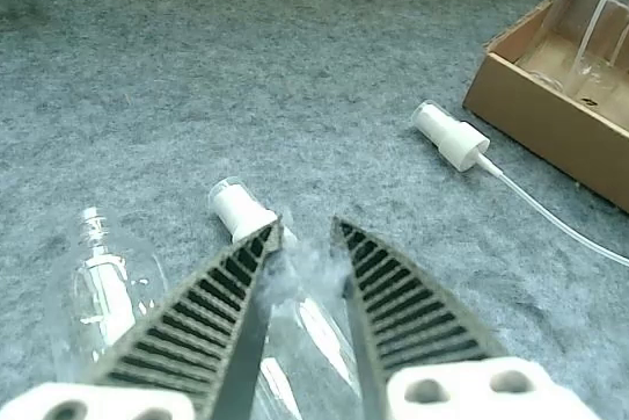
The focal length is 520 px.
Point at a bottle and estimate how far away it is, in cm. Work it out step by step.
Pixel: (107, 283)
Endpoints: (52, 349), (135, 237)
Size in the image = √((135 − 52)² + (349 − 237)²) = 139 px
Real size ≈ 5.1 cm
Depth = focal length × real size / size in the image = 520 × 5.1 / 139 = 19.1 cm
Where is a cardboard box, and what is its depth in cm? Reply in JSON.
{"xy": [621, 152], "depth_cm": 27.1}
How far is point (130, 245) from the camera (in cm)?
21.7
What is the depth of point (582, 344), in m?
0.228
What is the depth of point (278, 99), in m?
0.297
